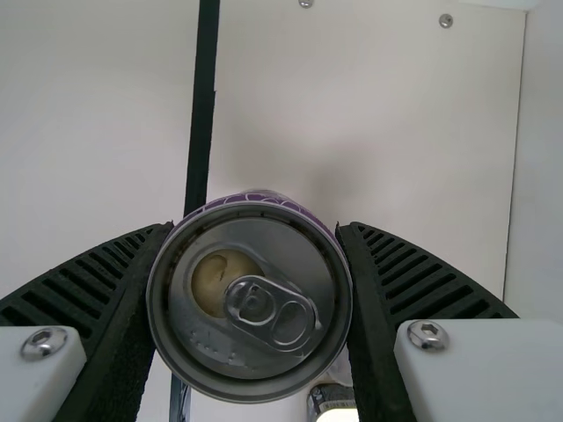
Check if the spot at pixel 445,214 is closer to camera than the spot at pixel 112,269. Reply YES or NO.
NO.
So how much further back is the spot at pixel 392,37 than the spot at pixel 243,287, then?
0.24 m.
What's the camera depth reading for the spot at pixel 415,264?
0.09 m.
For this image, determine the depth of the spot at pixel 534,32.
0.33 m.
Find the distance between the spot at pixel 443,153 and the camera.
0.33 m.
